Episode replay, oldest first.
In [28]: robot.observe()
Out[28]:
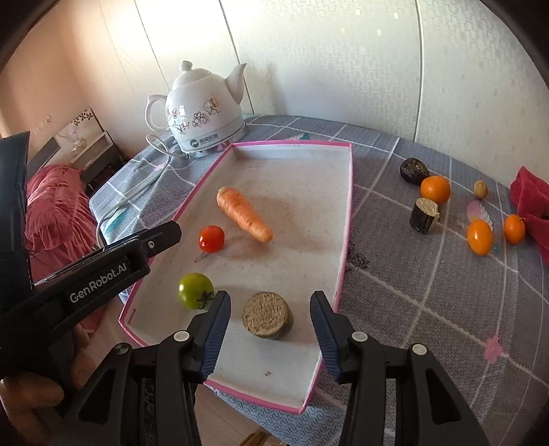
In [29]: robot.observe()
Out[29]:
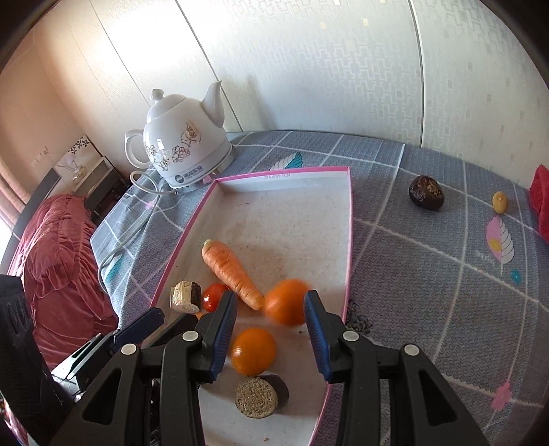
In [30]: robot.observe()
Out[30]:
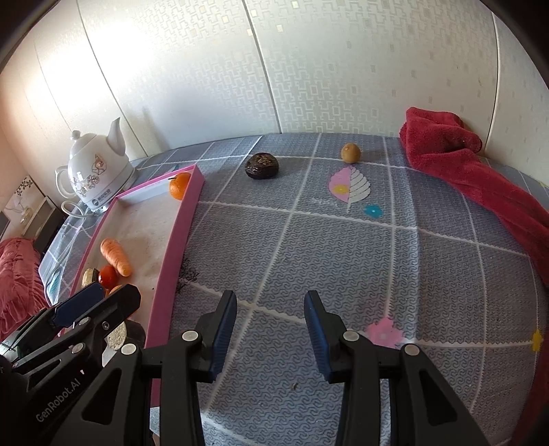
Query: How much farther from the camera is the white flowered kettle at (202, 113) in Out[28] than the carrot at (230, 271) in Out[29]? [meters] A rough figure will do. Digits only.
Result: 0.12
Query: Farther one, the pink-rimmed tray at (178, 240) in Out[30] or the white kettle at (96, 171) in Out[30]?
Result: white kettle
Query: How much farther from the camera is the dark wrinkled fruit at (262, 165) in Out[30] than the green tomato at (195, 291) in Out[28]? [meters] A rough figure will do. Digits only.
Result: 0.08
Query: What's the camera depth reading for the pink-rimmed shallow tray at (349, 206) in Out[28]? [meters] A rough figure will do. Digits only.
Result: 0.18
